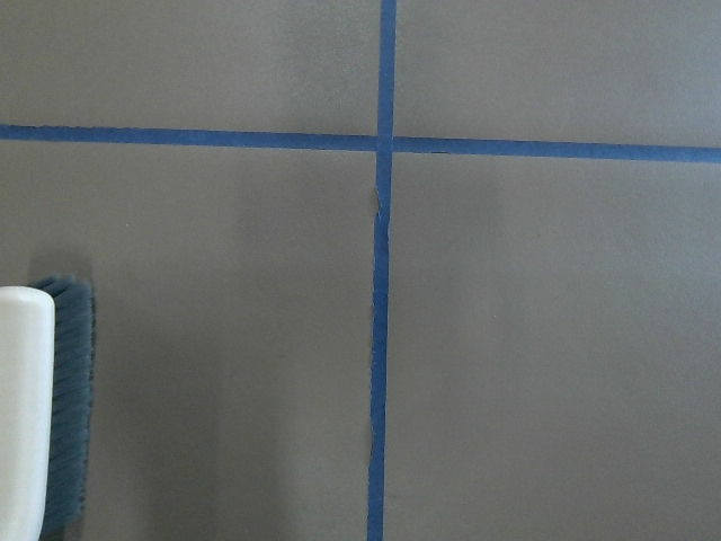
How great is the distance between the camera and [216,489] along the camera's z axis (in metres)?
0.327

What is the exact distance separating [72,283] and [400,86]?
245 millimetres

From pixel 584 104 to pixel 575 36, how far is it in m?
0.046

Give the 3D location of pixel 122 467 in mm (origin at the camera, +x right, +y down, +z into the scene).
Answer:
(-150, 124, 325)

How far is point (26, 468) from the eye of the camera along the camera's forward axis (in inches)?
11.23

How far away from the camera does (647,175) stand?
0.347m

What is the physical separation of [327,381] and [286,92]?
189 millimetres

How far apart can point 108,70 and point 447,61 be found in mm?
220

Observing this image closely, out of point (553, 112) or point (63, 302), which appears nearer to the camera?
point (63, 302)

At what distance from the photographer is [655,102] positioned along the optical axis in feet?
1.146

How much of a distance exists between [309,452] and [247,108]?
22.4cm

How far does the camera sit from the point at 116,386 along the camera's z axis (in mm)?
327

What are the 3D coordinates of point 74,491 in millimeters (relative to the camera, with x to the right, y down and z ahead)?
(-177, 138, 320)

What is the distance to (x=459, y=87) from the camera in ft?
1.129

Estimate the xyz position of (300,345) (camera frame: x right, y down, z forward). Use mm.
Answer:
(-39, 49, 333)

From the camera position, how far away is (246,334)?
332 millimetres

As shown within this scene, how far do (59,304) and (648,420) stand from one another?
1.261ft

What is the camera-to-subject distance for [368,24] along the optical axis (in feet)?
1.126

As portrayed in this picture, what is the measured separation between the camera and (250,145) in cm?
33.7
